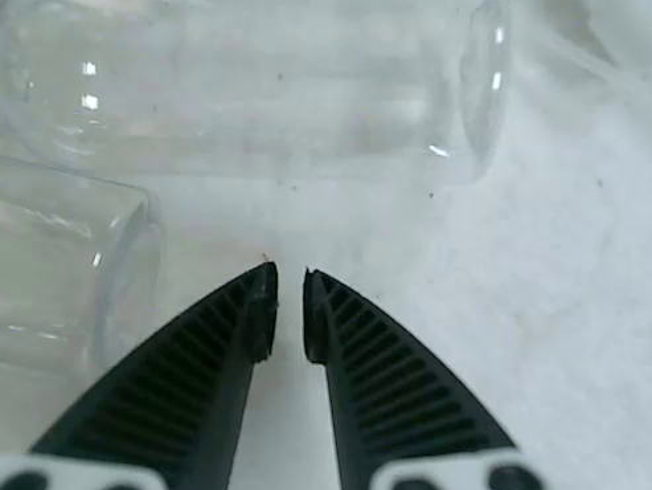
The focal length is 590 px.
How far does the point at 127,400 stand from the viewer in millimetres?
90

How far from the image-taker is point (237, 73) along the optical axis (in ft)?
0.52

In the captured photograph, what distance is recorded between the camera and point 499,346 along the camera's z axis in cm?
16.0

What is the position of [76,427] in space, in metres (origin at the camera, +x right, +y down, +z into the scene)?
(-0.035, 0.025, 0.084)

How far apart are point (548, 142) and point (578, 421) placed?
0.07 m

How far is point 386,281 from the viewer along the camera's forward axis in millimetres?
161

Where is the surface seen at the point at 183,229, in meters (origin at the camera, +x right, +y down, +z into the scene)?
(-0.039, -0.004, 0.162)

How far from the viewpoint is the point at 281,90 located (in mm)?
159

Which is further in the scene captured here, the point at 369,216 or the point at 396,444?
the point at 369,216

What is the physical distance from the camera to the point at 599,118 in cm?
16.2

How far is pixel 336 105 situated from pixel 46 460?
112mm

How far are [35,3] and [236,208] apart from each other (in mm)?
79

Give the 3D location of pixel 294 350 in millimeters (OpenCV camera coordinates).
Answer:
(-8, 28, 160)

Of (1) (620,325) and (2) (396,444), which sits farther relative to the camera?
(1) (620,325)

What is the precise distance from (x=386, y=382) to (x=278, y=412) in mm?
69

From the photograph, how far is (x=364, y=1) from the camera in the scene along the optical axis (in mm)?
160

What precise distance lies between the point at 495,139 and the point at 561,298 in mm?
46

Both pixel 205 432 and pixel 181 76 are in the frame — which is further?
pixel 181 76

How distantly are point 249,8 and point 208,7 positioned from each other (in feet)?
0.04

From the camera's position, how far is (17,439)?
14.2cm

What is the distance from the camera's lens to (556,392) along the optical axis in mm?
159
